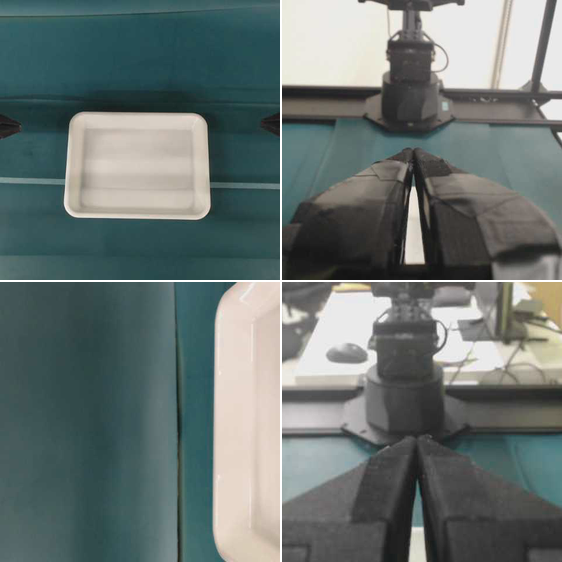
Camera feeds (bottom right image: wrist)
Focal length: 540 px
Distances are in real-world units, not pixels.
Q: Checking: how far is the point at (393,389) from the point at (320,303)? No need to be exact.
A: In the real scene, the point at (393,389) and the point at (320,303) are separated by 104 inches, point to point.
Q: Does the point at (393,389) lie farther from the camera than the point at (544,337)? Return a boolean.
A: false
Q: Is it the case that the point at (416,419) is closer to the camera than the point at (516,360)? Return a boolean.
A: true
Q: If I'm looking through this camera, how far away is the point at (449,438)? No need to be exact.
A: In this image, the depth of the point at (449,438) is roughly 32 inches.
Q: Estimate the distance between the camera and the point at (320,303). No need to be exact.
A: The point at (320,303) lies at roughly 129 inches from the camera.
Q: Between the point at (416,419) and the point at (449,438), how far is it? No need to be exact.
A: A straight line from the point at (449,438) to the point at (416,419) would be 2 inches long.
